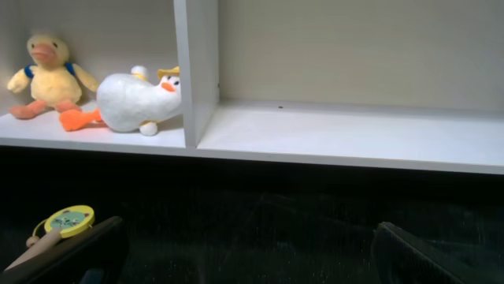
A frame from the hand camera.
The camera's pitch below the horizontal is 30°.
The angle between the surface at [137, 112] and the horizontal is 86°.
